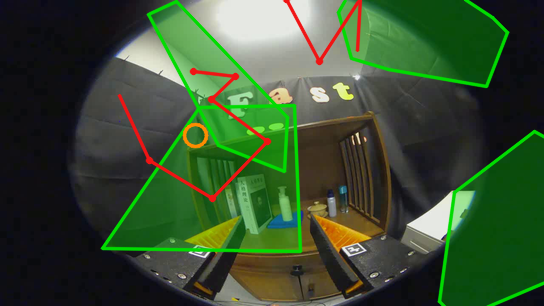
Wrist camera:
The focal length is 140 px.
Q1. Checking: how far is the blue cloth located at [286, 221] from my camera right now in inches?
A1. 20.4 inches

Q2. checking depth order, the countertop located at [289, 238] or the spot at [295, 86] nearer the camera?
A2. the countertop located at [289, 238]

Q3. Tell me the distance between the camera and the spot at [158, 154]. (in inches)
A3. 27.6 inches

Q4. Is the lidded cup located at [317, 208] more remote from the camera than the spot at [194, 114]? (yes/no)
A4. no

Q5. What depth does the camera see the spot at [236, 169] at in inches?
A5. 26.7 inches

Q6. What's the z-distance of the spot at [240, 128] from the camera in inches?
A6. 48.3 inches

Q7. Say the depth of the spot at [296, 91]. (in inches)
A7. 49.4 inches

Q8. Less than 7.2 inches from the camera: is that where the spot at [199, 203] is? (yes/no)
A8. no

